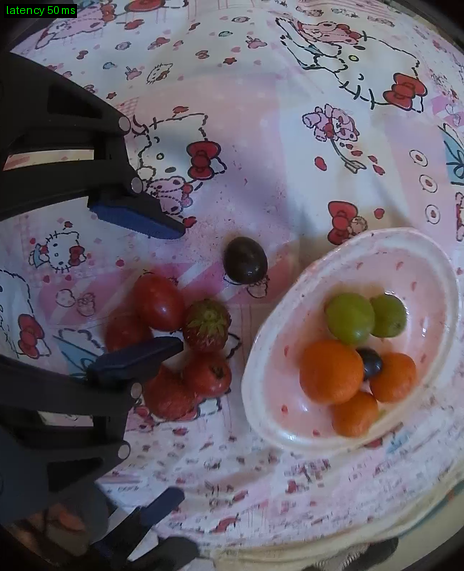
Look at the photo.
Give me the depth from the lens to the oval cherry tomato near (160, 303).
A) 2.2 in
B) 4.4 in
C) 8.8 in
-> B)
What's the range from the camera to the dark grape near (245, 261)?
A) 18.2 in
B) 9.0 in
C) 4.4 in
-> C)
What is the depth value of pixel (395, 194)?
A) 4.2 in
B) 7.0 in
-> A)
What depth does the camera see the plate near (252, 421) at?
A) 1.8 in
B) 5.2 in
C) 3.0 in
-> B)
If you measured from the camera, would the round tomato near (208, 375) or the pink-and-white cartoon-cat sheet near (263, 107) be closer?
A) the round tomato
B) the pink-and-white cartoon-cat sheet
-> B)
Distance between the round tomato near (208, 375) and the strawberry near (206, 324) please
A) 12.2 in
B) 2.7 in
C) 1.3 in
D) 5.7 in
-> C)
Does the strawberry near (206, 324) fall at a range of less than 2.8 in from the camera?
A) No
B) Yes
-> A)
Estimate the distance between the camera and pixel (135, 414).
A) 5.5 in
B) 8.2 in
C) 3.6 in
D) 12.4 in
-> A)
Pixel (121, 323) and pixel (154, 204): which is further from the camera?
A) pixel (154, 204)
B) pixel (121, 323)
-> B)
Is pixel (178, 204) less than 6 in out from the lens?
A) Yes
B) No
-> A)
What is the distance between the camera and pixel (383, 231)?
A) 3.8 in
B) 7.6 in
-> A)
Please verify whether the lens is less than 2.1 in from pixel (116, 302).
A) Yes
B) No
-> B)
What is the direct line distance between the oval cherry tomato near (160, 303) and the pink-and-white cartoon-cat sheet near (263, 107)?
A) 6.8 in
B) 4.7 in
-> B)
